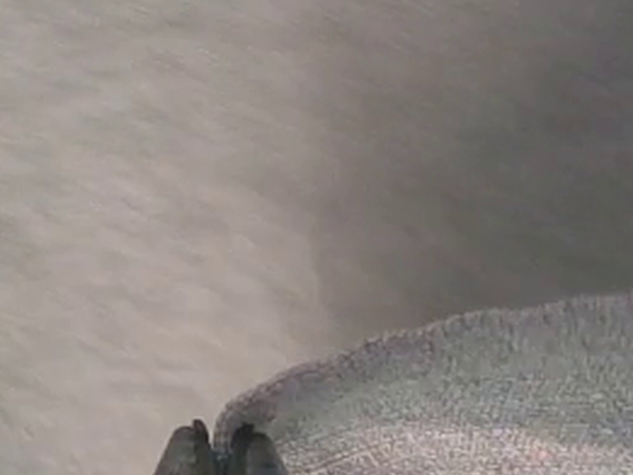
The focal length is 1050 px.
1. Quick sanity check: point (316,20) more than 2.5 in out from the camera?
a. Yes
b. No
a.
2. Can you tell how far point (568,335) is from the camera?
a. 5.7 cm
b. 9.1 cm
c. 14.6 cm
c.
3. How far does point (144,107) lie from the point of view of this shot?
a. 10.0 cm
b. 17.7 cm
b.
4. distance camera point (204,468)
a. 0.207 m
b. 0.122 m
b.
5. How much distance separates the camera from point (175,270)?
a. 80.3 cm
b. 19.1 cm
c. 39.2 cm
b.
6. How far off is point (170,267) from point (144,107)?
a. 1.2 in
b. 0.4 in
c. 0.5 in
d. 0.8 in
a.
